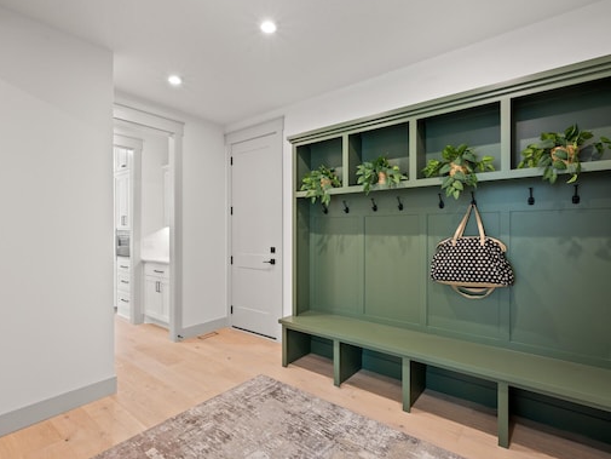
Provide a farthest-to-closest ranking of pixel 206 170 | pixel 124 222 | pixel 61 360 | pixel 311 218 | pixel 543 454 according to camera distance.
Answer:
pixel 124 222, pixel 206 170, pixel 311 218, pixel 61 360, pixel 543 454

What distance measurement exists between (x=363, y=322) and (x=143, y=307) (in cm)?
341

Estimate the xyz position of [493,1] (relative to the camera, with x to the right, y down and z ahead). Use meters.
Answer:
(1.17, -1.42, 2.07)

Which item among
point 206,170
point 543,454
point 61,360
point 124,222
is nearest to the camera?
point 543,454

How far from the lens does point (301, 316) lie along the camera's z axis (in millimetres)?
3242

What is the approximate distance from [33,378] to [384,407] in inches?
97.2

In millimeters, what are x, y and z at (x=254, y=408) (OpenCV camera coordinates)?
(-376, 1326, 2407)

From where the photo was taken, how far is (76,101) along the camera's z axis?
7.93ft

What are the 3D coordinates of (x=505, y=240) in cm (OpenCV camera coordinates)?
(143, 8, 237)

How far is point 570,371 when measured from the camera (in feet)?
6.58

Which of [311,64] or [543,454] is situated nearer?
[543,454]

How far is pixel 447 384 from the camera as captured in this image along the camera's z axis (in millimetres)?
2599

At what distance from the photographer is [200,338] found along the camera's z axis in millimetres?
3955

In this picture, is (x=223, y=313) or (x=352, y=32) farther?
(x=223, y=313)

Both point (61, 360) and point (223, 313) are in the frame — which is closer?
point (61, 360)

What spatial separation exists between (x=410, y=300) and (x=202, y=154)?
9.90 feet

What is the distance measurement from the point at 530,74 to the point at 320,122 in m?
1.86

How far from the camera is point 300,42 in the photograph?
250cm

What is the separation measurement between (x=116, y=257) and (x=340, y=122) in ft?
13.8

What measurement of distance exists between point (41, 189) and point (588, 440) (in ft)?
12.9

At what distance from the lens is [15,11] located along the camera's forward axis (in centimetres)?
214

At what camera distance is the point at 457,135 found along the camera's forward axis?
2593 mm

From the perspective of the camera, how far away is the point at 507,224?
236 centimetres
